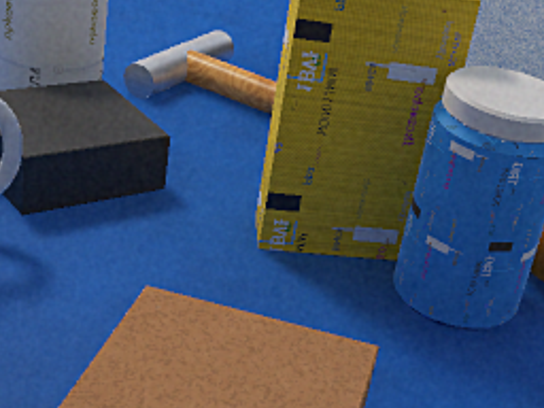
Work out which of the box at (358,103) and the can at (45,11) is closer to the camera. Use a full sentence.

Of the box at (358,103) and the can at (45,11), nearest the camera position is the box.

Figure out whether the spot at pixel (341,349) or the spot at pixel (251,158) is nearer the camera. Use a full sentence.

Weighing the spot at pixel (251,158) against the spot at pixel (341,349) for camera distance, the nearer is the spot at pixel (341,349).

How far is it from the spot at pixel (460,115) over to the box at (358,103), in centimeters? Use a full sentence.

The distance separating the spot at pixel (460,115) and the box at (358,103) is roughly 7.2 centimetres.

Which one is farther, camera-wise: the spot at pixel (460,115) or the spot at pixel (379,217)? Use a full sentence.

Between the spot at pixel (460,115) and the spot at pixel (379,217), the more distant from the lens is the spot at pixel (379,217).

